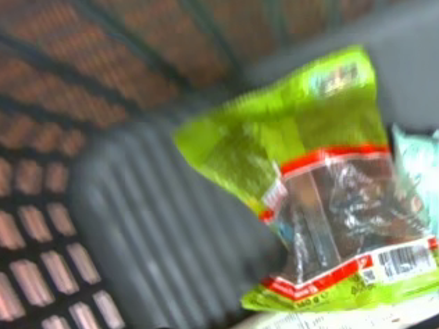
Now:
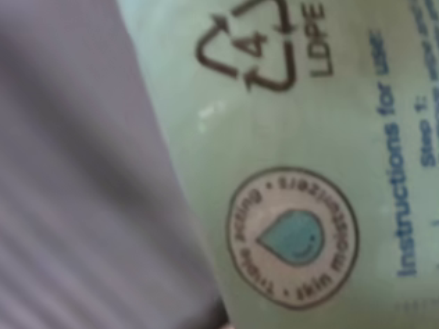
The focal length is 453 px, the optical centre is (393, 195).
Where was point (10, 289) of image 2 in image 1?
[195, 229]
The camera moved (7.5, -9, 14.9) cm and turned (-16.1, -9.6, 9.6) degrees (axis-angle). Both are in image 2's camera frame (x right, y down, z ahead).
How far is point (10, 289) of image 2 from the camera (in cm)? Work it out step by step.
Same point in image 1: (195, 229)
Lens distortion: too large to triangulate
Estimated depth: about 19.0 cm
